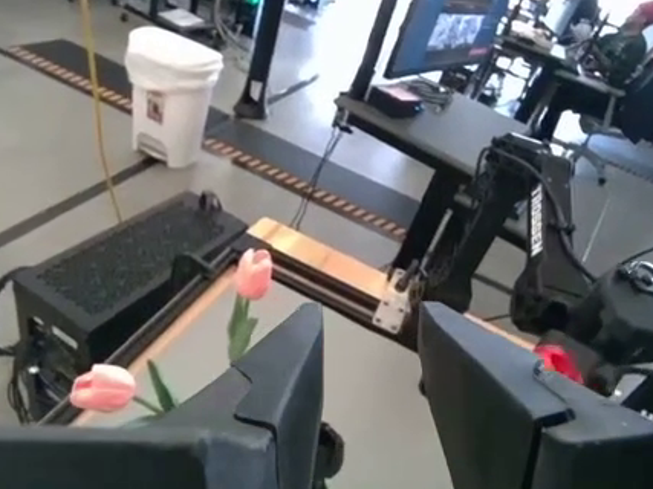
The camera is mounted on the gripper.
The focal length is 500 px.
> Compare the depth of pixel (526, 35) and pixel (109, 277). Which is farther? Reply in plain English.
It's pixel (526, 35).
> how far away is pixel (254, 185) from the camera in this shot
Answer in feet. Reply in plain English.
9 feet.
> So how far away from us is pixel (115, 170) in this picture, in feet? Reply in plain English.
Pixel (115, 170) sits about 8 feet away.
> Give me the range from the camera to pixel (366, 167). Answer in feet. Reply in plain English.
The camera is 11 feet from pixel (366, 167).
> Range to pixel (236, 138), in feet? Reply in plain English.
Its depth is about 10 feet.
